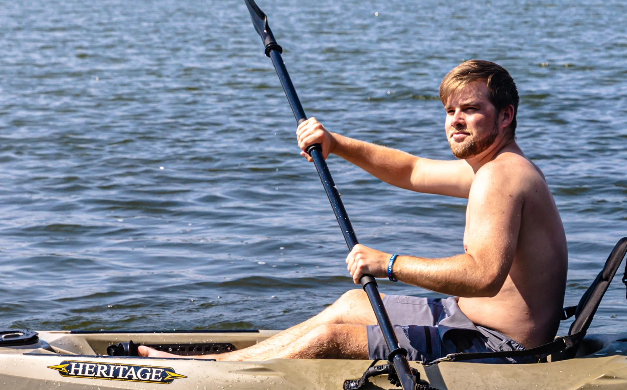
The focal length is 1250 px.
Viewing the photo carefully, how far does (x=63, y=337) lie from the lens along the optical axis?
6.72 metres

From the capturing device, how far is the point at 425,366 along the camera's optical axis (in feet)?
19.0

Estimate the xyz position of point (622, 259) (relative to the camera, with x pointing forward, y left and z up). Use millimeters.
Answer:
(6117, -1539, -320)

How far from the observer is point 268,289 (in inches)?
356

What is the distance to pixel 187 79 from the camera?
23.2m

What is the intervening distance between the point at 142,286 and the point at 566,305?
3069 millimetres

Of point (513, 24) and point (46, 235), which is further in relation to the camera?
point (513, 24)

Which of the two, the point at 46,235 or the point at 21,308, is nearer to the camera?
the point at 21,308

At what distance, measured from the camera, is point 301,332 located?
6.25m

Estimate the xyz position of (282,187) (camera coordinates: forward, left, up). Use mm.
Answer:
(12847, 311, 71)

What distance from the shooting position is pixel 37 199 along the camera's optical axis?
12232 mm

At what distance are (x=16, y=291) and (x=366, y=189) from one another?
15.2 feet

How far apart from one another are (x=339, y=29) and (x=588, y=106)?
63.0 ft

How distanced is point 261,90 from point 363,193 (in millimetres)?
9215

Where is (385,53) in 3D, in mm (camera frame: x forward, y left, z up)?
(28588, -1645, 3208)

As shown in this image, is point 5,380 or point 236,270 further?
point 236,270

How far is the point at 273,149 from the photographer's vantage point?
1517 centimetres

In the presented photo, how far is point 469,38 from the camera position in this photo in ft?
110

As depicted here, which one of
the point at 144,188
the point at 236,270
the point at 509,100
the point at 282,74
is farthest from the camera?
the point at 144,188

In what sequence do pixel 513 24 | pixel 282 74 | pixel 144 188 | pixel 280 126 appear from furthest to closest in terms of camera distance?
1. pixel 513 24
2. pixel 280 126
3. pixel 144 188
4. pixel 282 74

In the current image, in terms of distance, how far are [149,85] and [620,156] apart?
1017cm

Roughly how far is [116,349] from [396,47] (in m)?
24.2

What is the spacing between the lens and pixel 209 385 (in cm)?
605
